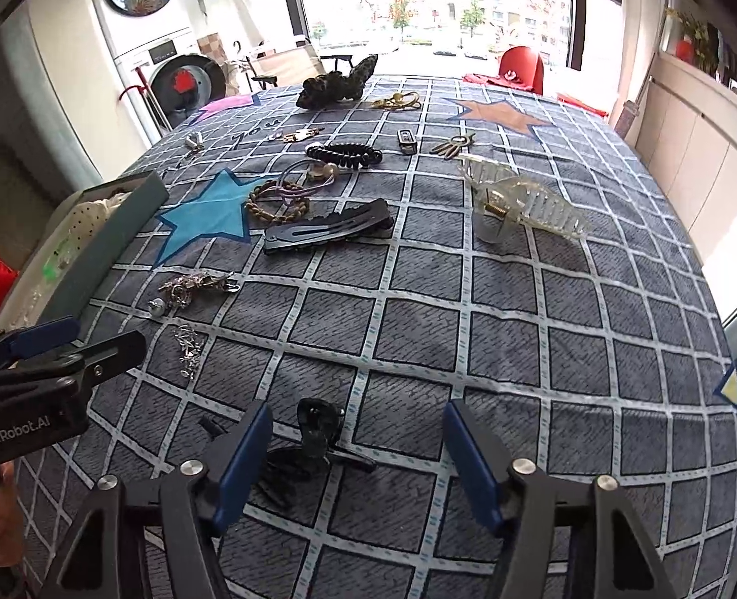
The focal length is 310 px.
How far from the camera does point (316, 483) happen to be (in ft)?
0.356

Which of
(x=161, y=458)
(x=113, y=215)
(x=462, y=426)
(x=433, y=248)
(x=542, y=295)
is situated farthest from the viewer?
(x=113, y=215)

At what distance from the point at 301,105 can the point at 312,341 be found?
1.127 feet

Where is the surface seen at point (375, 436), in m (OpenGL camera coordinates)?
(0.003, -0.055, -0.119)

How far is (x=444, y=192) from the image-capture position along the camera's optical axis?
0.208 meters

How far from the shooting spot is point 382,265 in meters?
0.173

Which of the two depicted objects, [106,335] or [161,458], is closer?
[161,458]

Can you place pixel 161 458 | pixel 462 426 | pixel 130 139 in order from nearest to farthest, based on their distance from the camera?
pixel 462 426 < pixel 161 458 < pixel 130 139

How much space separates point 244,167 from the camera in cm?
26.7

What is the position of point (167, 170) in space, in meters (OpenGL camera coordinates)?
(-0.250, 0.170, -0.311)

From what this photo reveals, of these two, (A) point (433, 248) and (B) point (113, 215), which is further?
(B) point (113, 215)

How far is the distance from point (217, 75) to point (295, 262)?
192.6 cm

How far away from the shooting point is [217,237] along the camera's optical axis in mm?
205

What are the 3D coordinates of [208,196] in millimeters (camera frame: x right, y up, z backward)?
(-144, 97, -249)

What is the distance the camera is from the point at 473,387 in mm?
127

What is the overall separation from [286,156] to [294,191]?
89mm

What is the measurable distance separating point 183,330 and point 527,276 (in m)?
0.200

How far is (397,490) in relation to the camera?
104mm

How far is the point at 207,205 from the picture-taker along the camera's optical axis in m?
0.240

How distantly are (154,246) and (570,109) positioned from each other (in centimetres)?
58.2

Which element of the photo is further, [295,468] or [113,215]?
[113,215]

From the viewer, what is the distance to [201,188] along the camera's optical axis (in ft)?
0.856

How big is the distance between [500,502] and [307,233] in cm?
17.2
